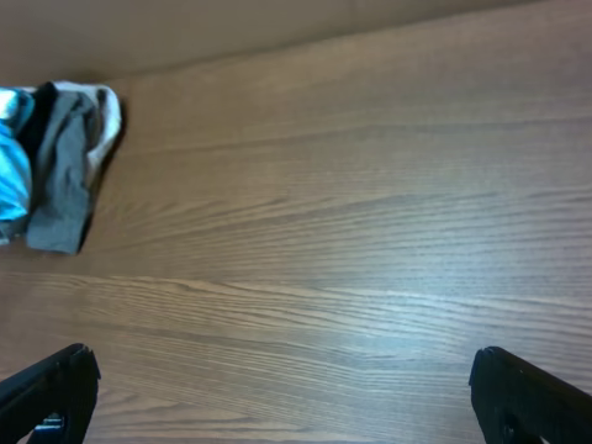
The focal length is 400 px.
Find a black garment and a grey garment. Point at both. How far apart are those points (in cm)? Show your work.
Black garment: at (45, 96), depth ≈ 61.9 cm
Grey garment: at (61, 205), depth ≈ 63.6 cm
Difference across the image ≈ 16.9 cm
Depth difference = 63.6 - 61.9 = 1.7 cm
Total distance = √(difference across the image² + depth difference²) = √(16.9² + 1.7²) = 17.0 cm
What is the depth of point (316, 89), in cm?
59.0
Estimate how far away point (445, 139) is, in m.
0.498
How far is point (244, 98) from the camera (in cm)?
63.5
